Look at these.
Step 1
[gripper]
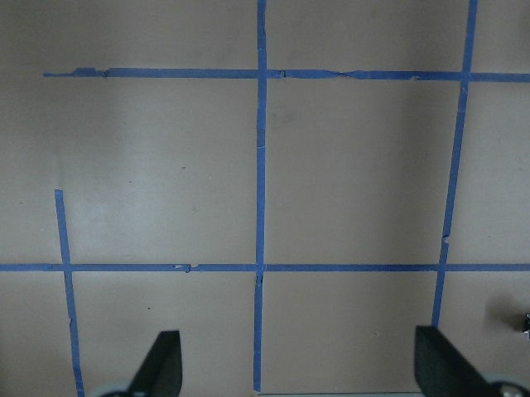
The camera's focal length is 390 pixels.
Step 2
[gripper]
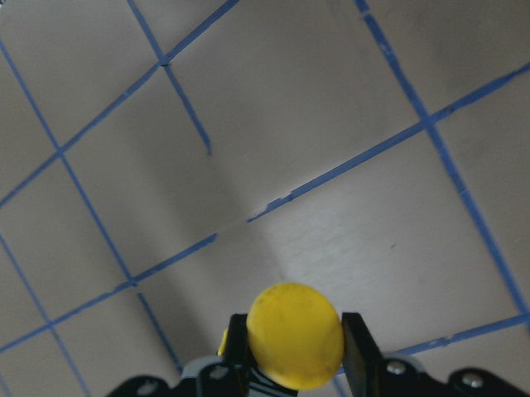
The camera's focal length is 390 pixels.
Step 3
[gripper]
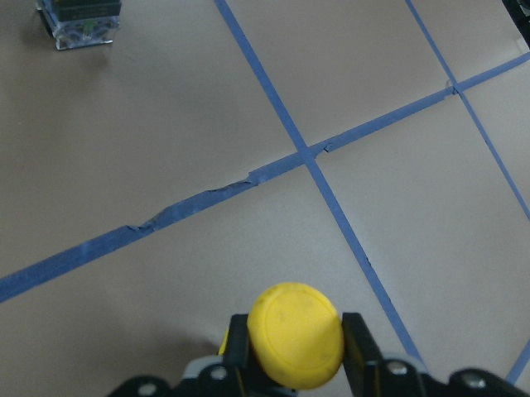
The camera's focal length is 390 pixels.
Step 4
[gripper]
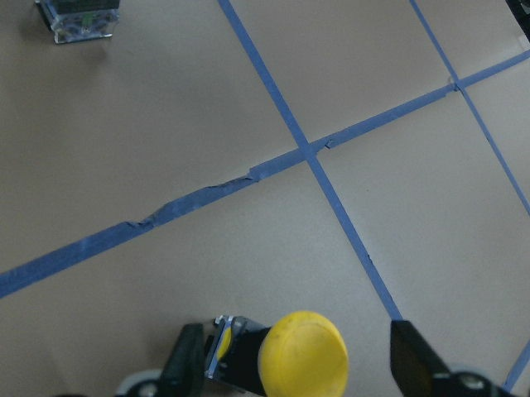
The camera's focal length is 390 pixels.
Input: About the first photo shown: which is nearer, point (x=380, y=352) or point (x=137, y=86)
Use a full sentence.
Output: Comparing point (x=380, y=352) and point (x=137, y=86), the smaller distance from the camera belongs to point (x=137, y=86).
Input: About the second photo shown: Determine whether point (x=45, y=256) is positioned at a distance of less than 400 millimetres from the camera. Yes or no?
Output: No.
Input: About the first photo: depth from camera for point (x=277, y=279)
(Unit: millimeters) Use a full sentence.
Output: The camera sees point (x=277, y=279) at a depth of 500 millimetres.
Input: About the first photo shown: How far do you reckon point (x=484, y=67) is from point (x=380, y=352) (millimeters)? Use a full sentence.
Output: The direct distance between point (x=484, y=67) and point (x=380, y=352) works out to 386 millimetres.
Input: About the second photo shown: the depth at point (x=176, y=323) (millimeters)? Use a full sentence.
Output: The z-distance from the camera to point (x=176, y=323) is 605 millimetres.
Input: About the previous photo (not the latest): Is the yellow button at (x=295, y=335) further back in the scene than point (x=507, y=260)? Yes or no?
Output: No.
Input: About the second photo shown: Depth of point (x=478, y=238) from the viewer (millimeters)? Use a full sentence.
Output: The z-distance from the camera to point (x=478, y=238) is 419 millimetres.
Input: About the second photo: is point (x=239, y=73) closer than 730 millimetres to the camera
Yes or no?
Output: Yes.
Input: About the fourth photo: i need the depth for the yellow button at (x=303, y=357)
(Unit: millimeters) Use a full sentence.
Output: From the lens, the yellow button at (x=303, y=357) is about 137 millimetres away.
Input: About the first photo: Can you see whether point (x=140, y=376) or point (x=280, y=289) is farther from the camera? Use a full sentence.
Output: Of the pair point (x=140, y=376) and point (x=280, y=289), the one farther out is point (x=280, y=289).
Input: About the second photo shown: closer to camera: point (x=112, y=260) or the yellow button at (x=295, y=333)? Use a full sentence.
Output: Between the yellow button at (x=295, y=333) and point (x=112, y=260), the nearer to the camera turns out to be the yellow button at (x=295, y=333).
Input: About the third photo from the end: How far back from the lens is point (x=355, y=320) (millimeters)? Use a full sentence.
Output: The distance from the camera to point (x=355, y=320) is 148 millimetres.
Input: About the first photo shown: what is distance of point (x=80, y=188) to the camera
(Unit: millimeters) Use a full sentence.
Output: The distance from the camera to point (x=80, y=188) is 468 millimetres.
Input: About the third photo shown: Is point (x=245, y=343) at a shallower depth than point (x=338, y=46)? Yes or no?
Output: Yes.
